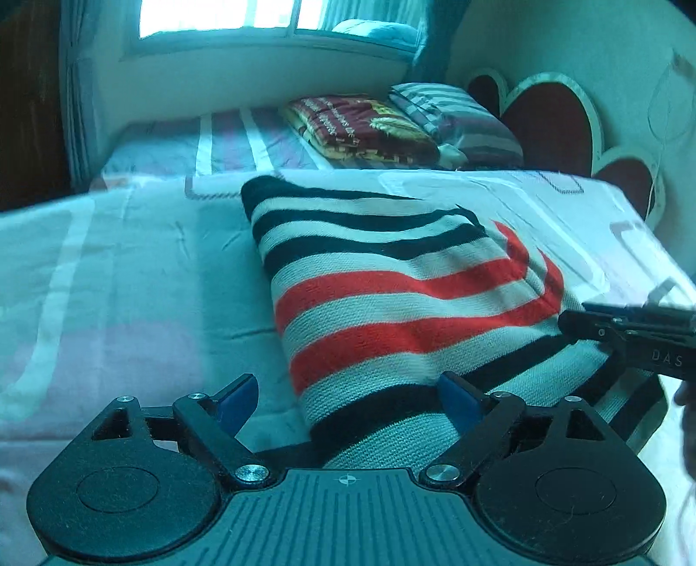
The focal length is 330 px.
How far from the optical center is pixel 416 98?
133.9 centimetres

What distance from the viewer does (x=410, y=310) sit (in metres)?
0.165

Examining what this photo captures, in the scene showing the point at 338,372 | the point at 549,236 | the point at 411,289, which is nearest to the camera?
the point at 338,372

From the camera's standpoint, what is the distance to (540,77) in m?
1.177

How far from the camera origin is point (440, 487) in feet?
0.197

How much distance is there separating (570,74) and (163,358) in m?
1.919

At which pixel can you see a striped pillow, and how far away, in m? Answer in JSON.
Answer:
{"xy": [457, 117], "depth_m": 1.195}

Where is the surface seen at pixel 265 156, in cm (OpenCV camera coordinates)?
(-28.0, -50.8, 100.8)

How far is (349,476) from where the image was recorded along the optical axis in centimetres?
6.4

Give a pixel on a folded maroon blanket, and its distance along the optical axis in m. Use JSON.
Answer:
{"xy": [361, 126], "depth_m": 1.080}

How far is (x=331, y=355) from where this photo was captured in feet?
0.473

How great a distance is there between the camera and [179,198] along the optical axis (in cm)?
26.8

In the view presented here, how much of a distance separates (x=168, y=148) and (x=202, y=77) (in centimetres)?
55.2

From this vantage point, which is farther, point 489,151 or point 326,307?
point 489,151

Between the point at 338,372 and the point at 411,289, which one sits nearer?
the point at 338,372

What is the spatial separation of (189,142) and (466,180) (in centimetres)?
108.5

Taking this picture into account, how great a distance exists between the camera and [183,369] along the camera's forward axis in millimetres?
170

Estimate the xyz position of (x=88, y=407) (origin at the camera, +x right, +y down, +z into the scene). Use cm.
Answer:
(-14.8, 5.8, 13.6)

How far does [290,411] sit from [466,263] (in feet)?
0.497

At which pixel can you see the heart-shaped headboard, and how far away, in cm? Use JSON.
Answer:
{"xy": [551, 126], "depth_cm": 122.3}

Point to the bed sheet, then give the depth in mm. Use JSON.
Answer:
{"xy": [130, 269], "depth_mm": 206}
